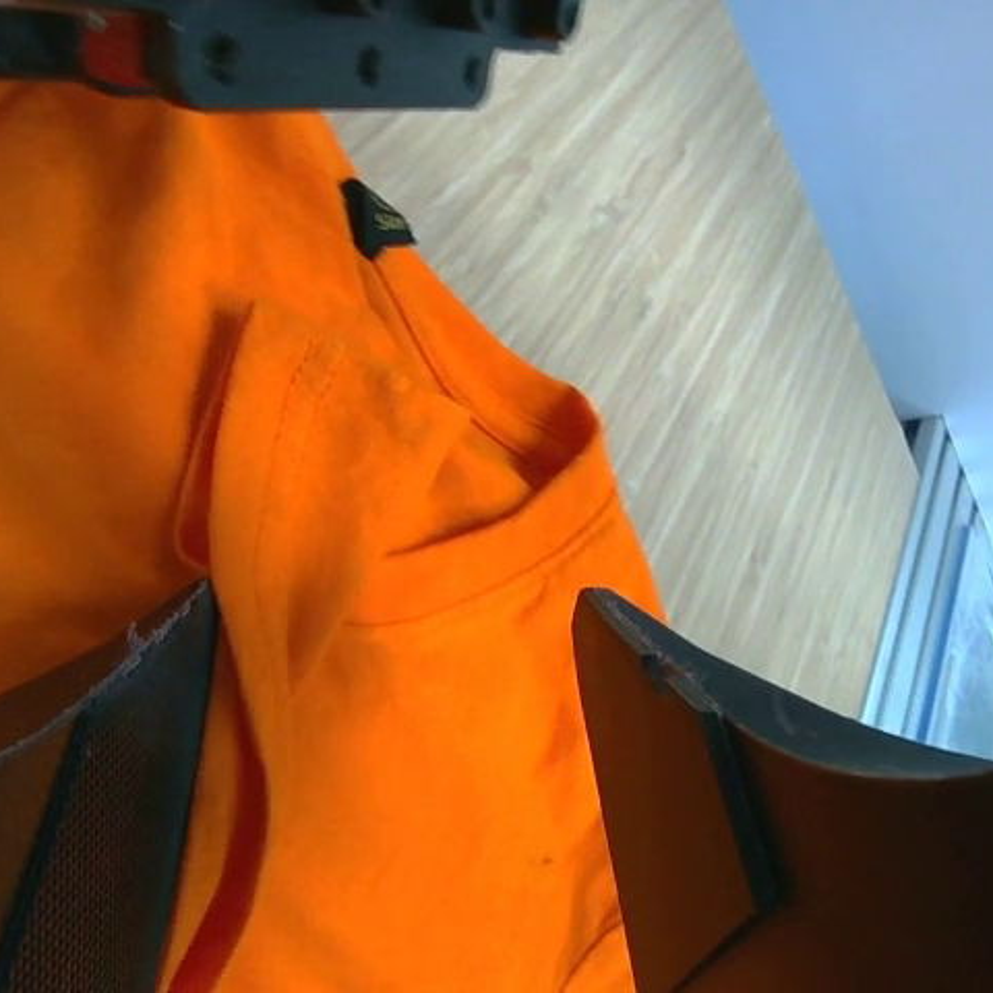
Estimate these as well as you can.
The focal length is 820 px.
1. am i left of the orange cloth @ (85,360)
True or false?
false
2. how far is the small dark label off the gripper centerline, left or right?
Approximately 0.5cm left.
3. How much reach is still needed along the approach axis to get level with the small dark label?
The small dark label: 7.8cm.
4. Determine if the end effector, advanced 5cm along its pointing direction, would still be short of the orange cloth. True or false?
false
